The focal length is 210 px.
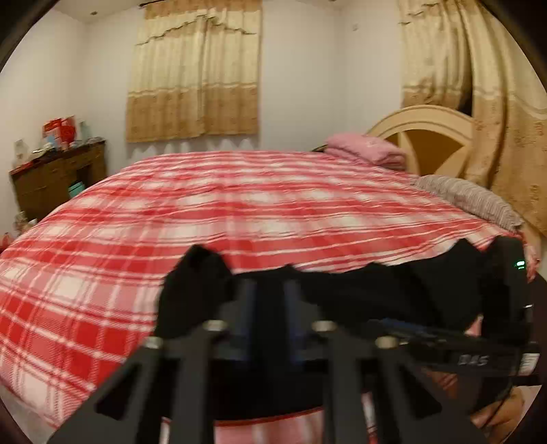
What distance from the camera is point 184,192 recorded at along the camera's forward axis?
536 mm

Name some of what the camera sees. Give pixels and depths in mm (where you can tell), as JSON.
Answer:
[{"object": "pink folded blanket", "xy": [366, 147], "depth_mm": 1194}, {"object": "headboard", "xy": [427, 133], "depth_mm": 999}, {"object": "pants", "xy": [376, 290], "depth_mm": 221}, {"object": "dark wooden dresser", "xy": [58, 178]}, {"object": "striped pillow", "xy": [468, 198]}]

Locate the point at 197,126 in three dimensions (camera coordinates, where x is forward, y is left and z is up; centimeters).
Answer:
(186.6, 71.7, 109.7)

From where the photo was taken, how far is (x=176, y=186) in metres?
0.582

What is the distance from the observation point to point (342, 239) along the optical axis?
357 mm

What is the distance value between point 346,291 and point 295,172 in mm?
656

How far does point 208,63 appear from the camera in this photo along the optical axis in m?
1.604

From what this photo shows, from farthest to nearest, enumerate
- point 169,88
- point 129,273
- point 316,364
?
1. point 169,88
2. point 129,273
3. point 316,364

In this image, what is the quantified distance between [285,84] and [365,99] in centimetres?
89.4

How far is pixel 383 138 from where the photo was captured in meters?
1.453

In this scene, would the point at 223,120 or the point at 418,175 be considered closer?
the point at 418,175

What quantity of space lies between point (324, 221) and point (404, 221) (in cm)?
23.3

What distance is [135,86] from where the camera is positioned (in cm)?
151.9

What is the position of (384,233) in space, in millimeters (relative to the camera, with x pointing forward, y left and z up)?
(385, -242, -1)

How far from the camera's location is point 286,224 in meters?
0.400

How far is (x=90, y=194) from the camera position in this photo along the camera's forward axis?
0.463 meters

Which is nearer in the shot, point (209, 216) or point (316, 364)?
point (316, 364)

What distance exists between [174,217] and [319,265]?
11.79 inches
